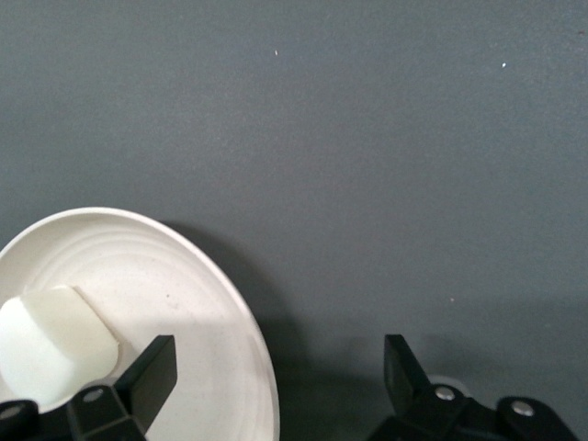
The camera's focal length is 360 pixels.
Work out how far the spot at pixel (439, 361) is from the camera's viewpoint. About 17.2 cm.
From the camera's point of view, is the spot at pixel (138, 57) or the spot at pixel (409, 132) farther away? That's the spot at pixel (138, 57).
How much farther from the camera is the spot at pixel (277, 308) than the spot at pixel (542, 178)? The spot at pixel (277, 308) sits 3.2 cm further back.
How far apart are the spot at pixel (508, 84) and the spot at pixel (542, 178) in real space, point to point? I'd say 4.6 cm.
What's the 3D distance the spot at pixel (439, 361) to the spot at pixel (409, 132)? Around 11.3 cm.
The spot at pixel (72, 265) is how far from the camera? About 21.2 cm from the camera.
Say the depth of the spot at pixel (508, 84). Depth: 16.2 cm.
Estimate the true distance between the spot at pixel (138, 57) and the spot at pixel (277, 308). approx 16.7 cm
